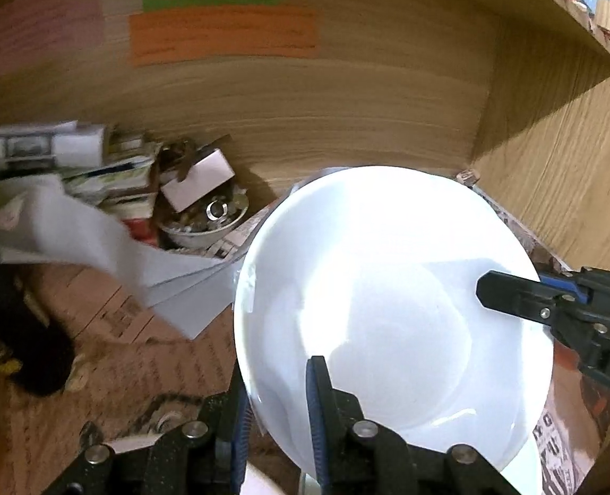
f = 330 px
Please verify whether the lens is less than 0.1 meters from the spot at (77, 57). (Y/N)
N
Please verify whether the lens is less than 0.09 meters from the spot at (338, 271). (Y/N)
N
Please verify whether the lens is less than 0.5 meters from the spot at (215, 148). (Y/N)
Y
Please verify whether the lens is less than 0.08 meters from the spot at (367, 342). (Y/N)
N
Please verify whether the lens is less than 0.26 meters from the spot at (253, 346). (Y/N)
Y
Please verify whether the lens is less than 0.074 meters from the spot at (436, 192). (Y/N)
N
